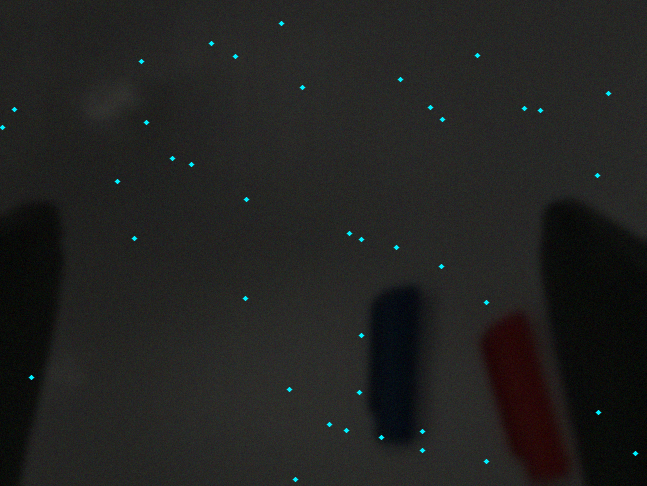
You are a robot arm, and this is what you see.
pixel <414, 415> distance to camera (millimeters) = 265
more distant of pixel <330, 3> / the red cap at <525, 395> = pixel <330, 3>
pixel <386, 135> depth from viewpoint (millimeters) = 278
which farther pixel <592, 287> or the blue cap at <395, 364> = blue cap at <395, 364>
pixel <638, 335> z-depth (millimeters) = 108
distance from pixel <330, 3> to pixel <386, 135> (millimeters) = 47
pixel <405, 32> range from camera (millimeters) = 280
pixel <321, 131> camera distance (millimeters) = 286
